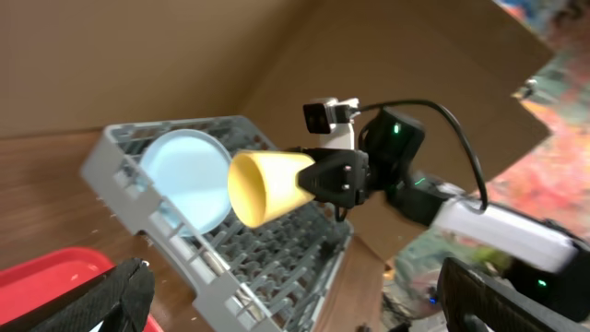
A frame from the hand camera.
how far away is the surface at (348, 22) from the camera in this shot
About 95.7 centimeters from the camera.
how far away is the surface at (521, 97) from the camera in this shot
About 82.4 centimeters from the camera.
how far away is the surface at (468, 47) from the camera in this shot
About 84.0 centimeters from the camera.
